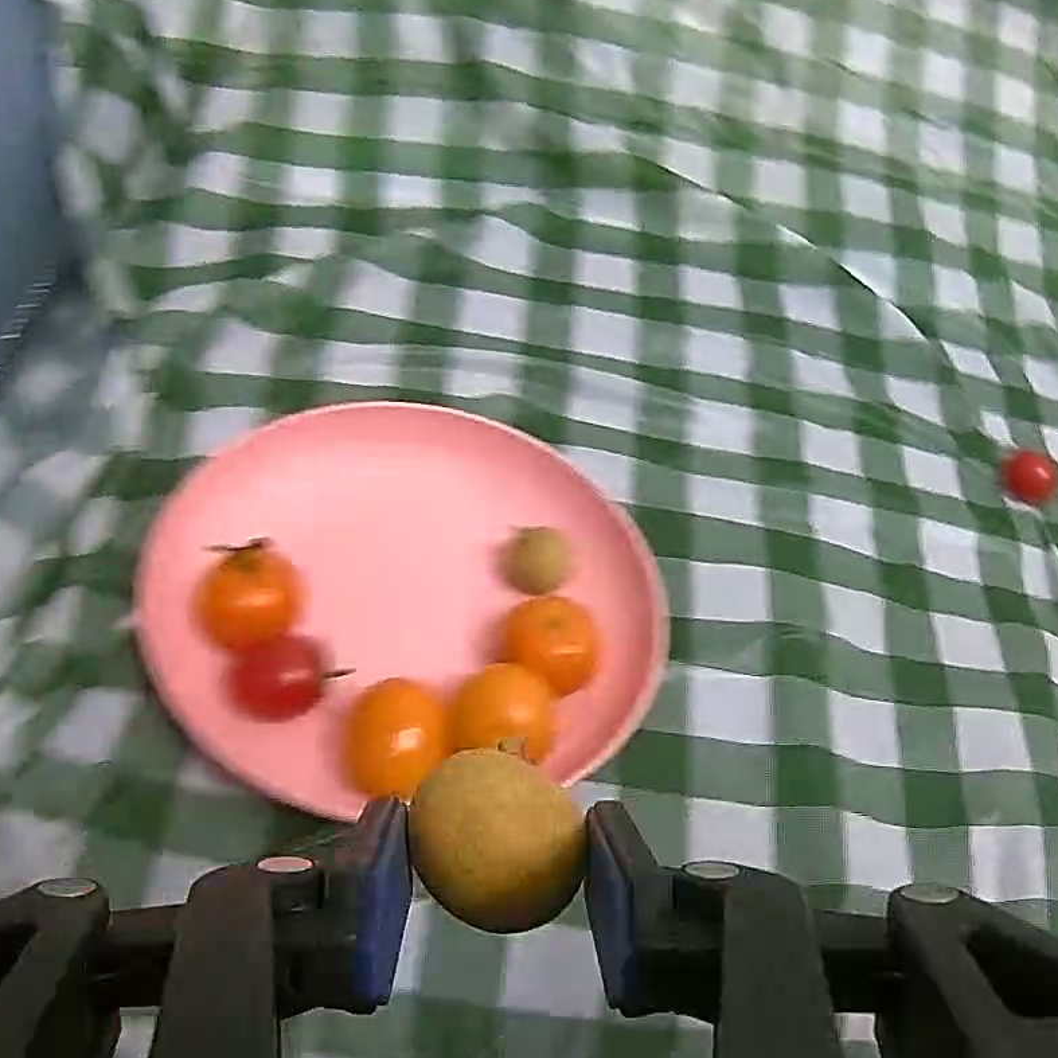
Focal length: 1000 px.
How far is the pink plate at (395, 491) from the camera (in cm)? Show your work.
Physical size ~ 20.1 cm
Edge pixels: (142, 646), (653, 559)
Apparent size = sqrt((653 - 142)**2 + (646 - 559)**2) = 518 px
Depth = focal length * physical size / apparent size = 1000 * 20.1 / 518 = 38.8 cm
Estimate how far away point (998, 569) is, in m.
0.461
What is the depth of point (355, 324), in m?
0.498
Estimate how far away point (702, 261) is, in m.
0.571
